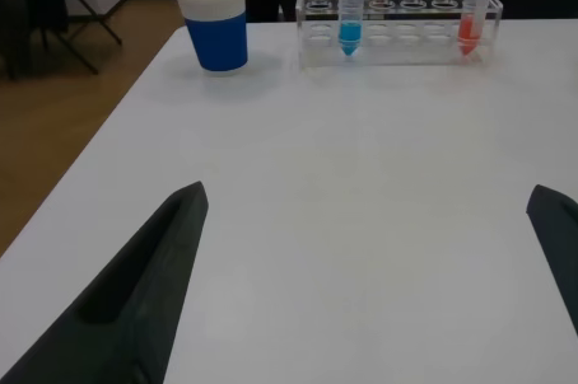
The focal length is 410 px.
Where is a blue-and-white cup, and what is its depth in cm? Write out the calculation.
Pixel: (210, 4)
Opposite edges: (189, 30), (245, 27)
Span in the image = √((245 − 189)² + (30 − 27)²) = 56 px
Actual span ≈ 6.2 cm
Depth = focal length × actual span ÷ span in the image = 410 × 6.2 ÷ 56 = 45.4 cm
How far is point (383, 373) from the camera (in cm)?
23.4
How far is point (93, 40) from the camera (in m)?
2.469
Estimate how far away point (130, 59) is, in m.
2.256
